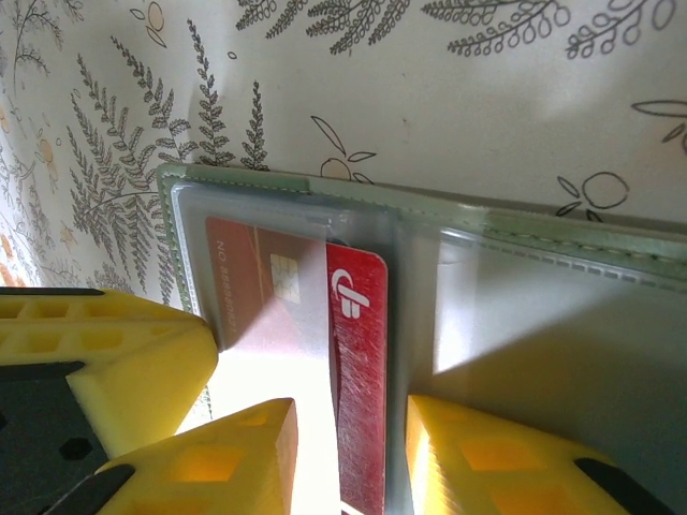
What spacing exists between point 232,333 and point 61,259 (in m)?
0.180

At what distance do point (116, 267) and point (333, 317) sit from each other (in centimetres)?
14.4

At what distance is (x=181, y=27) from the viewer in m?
0.110

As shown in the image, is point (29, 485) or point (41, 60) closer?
point (29, 485)

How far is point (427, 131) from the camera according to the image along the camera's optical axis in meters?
0.077

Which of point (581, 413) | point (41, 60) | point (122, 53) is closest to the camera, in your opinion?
point (581, 413)

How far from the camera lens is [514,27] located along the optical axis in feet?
0.205

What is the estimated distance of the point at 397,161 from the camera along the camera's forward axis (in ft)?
0.270

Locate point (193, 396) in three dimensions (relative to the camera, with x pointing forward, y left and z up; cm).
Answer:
(11.6, 4.3, -3.9)

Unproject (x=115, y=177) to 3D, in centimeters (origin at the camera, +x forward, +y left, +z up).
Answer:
(16.3, 9.0, 3.1)

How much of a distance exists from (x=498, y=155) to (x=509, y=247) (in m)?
0.016

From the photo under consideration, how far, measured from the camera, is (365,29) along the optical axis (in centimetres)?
7.8

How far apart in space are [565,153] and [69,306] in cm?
12.7

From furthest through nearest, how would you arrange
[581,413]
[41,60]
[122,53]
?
[41,60] → [122,53] → [581,413]

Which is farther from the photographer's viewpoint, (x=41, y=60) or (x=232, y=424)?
(x=41, y=60)

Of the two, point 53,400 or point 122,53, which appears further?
point 122,53

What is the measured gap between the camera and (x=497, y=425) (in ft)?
0.243

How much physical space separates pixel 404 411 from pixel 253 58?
89 millimetres

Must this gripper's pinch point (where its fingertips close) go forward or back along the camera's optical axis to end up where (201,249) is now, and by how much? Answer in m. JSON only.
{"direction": "forward", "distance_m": 0.022}

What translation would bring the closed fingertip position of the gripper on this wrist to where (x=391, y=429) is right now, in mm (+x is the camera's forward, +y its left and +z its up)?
(7, -9, -6)

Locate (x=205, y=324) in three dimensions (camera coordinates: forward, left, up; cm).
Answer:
(12.2, 4.1, -2.0)

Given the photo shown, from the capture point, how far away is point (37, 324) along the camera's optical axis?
0.104 m

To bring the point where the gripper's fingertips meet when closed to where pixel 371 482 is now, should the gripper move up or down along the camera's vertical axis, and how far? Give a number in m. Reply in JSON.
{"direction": "down", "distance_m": 0.020}

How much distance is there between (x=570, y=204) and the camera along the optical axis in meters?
0.065

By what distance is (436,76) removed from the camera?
72mm

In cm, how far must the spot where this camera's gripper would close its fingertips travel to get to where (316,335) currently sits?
2.0

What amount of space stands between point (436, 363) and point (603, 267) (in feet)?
0.121
